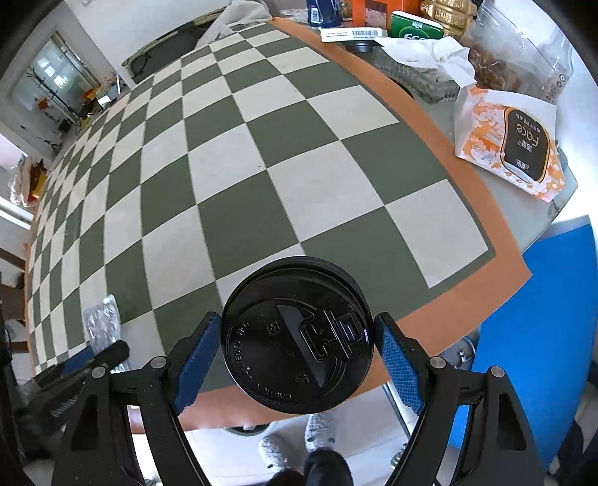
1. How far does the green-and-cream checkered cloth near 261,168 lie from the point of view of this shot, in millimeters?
208 millimeters from the camera.
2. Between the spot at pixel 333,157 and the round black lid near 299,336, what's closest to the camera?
The nearer one is the round black lid near 299,336.
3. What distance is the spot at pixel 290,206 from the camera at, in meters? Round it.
Maybe 0.19 meters.
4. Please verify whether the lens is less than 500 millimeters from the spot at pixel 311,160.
Yes.
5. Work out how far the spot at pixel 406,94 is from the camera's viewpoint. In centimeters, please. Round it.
Looks like 21 centimeters.
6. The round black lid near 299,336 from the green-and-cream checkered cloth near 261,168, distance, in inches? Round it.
I'd say 6 inches.
